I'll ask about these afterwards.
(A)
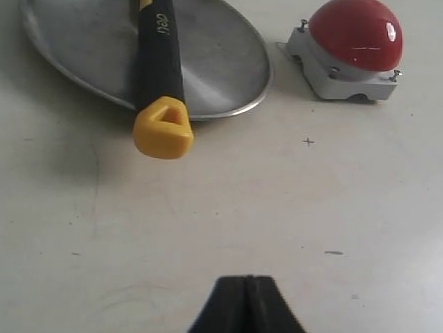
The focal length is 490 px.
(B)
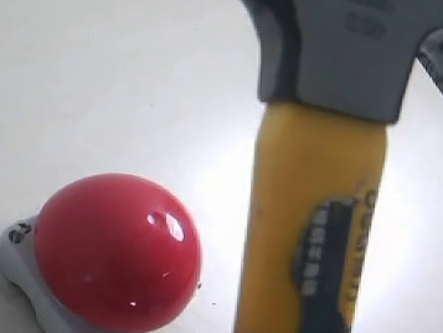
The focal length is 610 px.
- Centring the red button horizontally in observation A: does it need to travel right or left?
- left
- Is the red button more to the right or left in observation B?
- left
